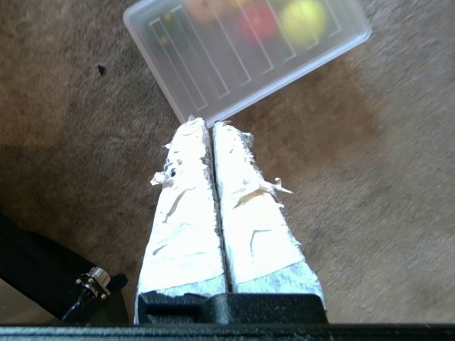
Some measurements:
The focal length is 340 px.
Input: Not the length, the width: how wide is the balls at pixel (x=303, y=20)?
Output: 58 mm
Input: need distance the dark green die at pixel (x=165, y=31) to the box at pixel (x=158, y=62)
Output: 44 mm
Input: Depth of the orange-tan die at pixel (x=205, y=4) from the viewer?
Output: 452 mm
